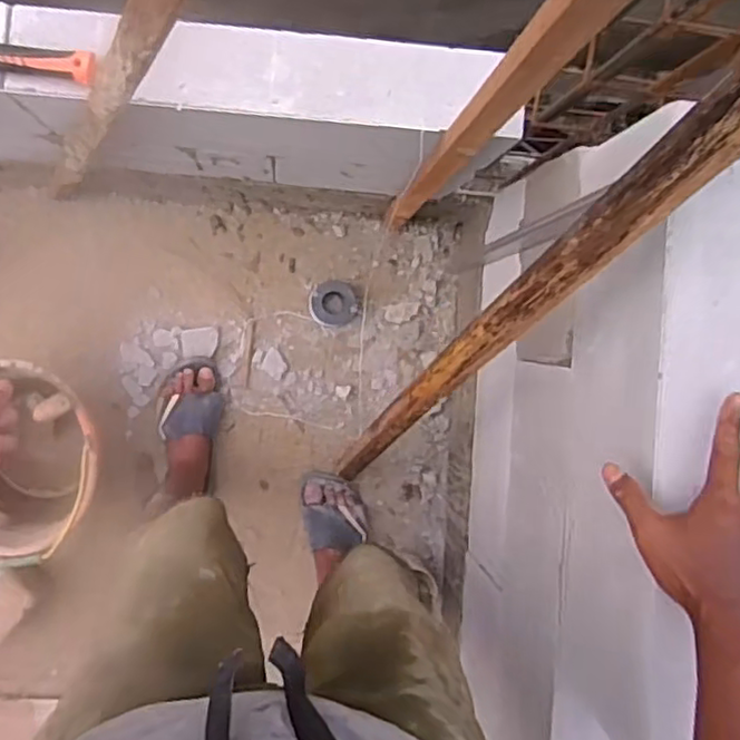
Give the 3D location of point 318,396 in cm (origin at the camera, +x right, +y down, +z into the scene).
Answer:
(-10.6, 4.9, 141.0)

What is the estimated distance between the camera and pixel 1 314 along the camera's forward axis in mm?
1358

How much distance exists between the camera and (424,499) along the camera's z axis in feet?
4.709

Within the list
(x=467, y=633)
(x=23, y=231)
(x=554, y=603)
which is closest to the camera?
(x=554, y=603)

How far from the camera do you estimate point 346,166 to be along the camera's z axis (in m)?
1.084

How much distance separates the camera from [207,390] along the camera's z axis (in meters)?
1.351

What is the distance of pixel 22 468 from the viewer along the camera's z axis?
1327 mm

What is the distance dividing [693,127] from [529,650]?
0.714m

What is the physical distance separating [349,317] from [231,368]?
0.824 ft

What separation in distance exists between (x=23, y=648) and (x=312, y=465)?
666 millimetres

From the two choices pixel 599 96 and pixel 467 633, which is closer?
pixel 599 96

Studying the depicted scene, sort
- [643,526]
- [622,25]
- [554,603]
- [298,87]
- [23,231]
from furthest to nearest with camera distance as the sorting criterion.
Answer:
1. [23,231]
2. [554,603]
3. [298,87]
4. [622,25]
5. [643,526]

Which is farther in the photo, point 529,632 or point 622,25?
point 529,632

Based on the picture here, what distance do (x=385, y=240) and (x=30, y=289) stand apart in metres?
0.712

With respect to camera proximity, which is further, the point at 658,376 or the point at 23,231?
the point at 23,231

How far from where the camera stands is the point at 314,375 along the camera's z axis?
1.407 m

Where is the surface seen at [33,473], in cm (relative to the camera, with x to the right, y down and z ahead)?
(-64.9, 19.7, 134.1)

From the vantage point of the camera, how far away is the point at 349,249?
4.584ft

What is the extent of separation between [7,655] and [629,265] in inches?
52.63

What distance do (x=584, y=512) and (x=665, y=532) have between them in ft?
0.697

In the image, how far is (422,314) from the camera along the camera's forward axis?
56.03 inches

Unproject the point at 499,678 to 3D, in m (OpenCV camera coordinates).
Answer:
(0.182, 0.441, 1.089)

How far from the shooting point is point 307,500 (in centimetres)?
140.0
